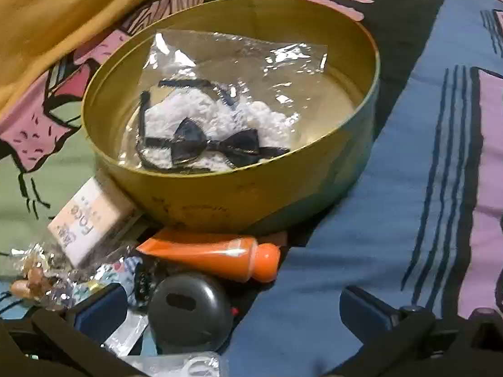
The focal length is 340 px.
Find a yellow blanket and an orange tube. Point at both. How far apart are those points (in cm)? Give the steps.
Yellow blanket: pixel (5, 26), depth ≈ 37.1 cm
Orange tube: pixel (234, 257), depth ≈ 22.9 cm
Difference across the image ≈ 46.8 cm
Depth difference = 37.1 - 22.9 = 14.2 cm
Straight-line distance = √(difference across the image² + depth difference²) = √(46.8² + 14.2²) = 48.9 cm
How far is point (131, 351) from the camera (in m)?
0.230
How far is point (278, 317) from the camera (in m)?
0.228
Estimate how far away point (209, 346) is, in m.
0.208
